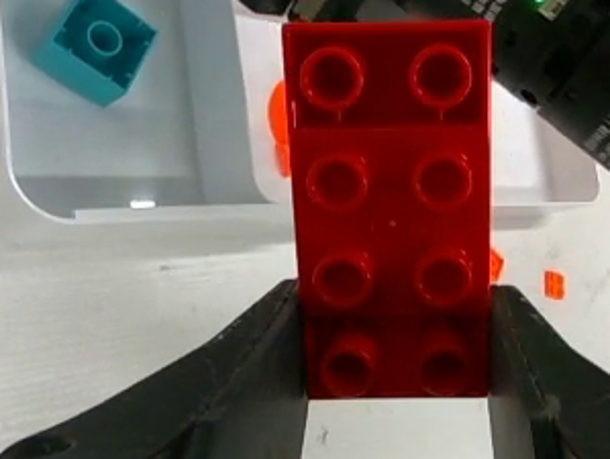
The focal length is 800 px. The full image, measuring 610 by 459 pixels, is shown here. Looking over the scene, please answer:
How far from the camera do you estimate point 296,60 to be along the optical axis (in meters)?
0.120

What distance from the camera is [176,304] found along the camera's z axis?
33.0cm

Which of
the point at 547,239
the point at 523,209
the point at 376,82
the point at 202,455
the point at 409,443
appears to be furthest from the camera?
the point at 547,239

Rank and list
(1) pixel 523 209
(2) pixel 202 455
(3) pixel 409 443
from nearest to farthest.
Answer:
(2) pixel 202 455 → (3) pixel 409 443 → (1) pixel 523 209

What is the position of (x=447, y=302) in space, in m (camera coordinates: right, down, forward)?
(0.023, 0.012, 0.125)

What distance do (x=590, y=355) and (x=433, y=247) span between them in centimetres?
42.0

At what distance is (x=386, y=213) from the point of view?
0.125 m

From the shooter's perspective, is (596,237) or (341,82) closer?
(341,82)

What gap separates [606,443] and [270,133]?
30.8 cm

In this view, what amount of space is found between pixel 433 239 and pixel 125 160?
221 millimetres

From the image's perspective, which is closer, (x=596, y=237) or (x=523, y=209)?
(x=523, y=209)

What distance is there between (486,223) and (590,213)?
0.445 m

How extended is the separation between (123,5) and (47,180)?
3.21 inches

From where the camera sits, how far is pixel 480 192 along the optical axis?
122 millimetres

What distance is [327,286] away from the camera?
13.0 cm

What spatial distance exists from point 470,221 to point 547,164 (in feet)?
1.327

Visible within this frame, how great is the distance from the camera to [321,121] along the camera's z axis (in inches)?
4.85

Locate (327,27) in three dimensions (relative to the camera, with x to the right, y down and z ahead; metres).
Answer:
(0.004, -0.030, 0.119)

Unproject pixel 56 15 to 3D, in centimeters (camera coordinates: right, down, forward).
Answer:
(-9.3, -8.1, 31.9)

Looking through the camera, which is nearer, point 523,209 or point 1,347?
point 1,347

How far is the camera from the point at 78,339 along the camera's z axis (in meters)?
0.304

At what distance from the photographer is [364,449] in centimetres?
37.3

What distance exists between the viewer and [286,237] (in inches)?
14.55
